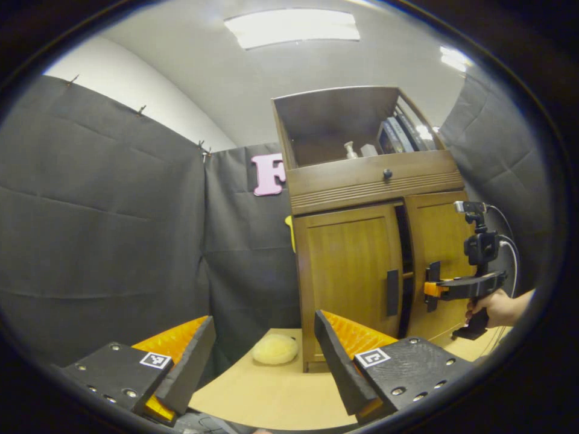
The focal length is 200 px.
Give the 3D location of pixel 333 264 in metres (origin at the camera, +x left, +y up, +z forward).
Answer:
(-0.107, -0.126, 0.435)

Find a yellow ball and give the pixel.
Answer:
(274, 349)

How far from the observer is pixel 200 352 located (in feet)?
0.284

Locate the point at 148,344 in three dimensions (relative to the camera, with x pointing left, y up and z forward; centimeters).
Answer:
(7.9, -8.7, 6.7)

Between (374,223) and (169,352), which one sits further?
(374,223)

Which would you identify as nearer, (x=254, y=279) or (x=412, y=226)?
(x=412, y=226)

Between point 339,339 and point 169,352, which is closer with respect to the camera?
point 169,352

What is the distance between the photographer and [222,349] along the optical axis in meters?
0.911

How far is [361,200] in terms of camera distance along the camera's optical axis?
1.407 feet

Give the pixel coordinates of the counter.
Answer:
[262, 392]

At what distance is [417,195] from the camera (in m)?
0.401

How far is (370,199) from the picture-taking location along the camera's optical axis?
424mm

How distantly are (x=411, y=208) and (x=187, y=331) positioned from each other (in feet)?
1.596

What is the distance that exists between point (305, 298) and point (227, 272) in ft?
2.183

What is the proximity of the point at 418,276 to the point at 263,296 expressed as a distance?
775 millimetres

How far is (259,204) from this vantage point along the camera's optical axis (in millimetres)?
998

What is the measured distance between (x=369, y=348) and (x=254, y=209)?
956mm

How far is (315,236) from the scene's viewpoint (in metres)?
0.448

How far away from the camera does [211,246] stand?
1.004 m
